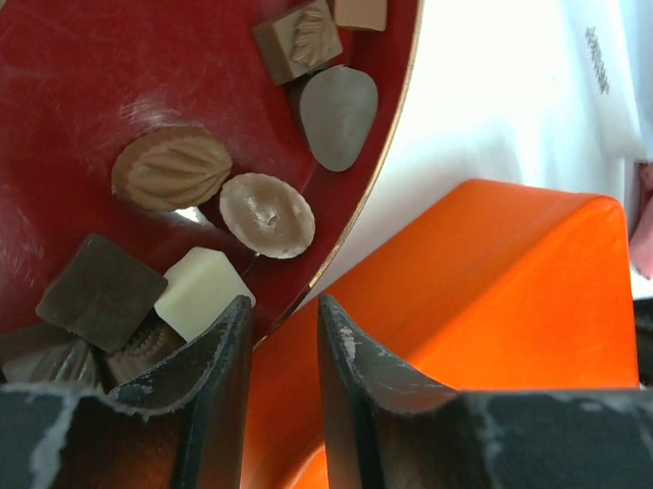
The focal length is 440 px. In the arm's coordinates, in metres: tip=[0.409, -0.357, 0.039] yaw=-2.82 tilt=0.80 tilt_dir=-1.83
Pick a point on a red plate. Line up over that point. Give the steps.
Red plate: at (7, 89)
Where the gripper would land: (282, 300)
Gap right in the image ≈ -0.072 m
Gap up in the image ≈ 0.067 m
Image right, in the arm's axes = (cos(yaw), sin(yaw)) = (cos(-2.82), sin(-2.82)) = (-0.949, -0.316)
Image up, in the arm's axes = (-sin(yaw), cos(yaw)) = (0.316, -0.949)
Move = gap right × image right + gap up × image up = -0.072 × (-0.949, -0.316) + 0.067 × (0.316, -0.949) = (0.089, -0.041) m
New position = tip + move = (0.409, -0.357) + (0.089, -0.041) = (0.498, -0.398) m
Distance to move = √(0.089² + (-0.041)²) = 0.098 m
Already lined up (within 0.02 m)? 0.098 ≥ 0.02, so no
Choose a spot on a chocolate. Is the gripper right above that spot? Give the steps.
Chocolate: at (97, 301)
Where the gripper would land: (282, 300)
Gap right in the image ≈ -0.057 m
Gap up in the image ≈ 0.007 m
Image right, in the arm's axes = (cos(yaw), sin(yaw)) = (cos(-2.82), sin(-2.82)) = (-0.949, -0.316)
Image up, in the arm's axes = (-sin(yaw), cos(yaw)) = (0.316, -0.949)
Move = gap right × image right + gap up × image up = -0.057 × (-0.949, -0.316) + 0.007 × (0.316, -0.949) = (0.056, 0.011) m
New position = tip + move = (0.409, -0.357) + (0.056, 0.011) = (0.465, -0.346) m
Distance to move = √(0.056² + 0.011²) = 0.057 m
Lined up (within 0.02 m)? 0.057 ≥ 0.02, so no
